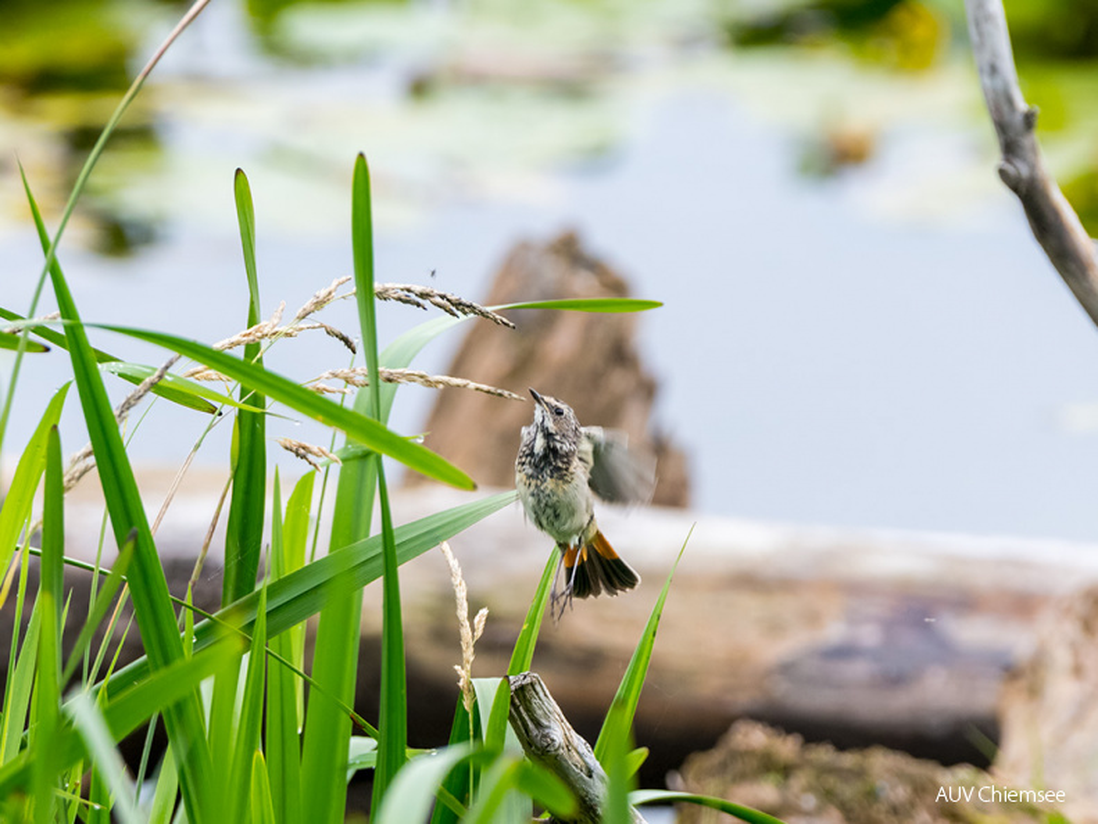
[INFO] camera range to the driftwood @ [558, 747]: 35.4 inches
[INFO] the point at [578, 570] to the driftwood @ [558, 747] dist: 8.7 inches
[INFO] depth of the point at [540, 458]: 40.6 inches
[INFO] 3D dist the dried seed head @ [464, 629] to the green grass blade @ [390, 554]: 2.7 inches
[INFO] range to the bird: 40.8 inches
